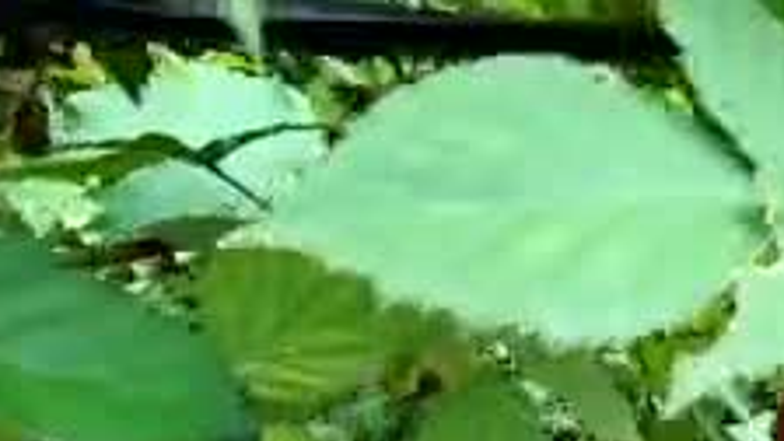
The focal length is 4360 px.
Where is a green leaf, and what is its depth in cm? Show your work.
Location: (530, 204)
Edges: (302, 183), (761, 222)
Size in pixels = √((761 − 302)² + (222 − 183)²) = 461 px
Physical size ≈ 6.4 cm
Distance from the camera = focal length × physical size ÷ size in pixels = 4360 × 6.4 ÷ 461 = 60.5 cm
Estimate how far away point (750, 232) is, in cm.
62.1
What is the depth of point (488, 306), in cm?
59.7
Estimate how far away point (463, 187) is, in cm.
60.4
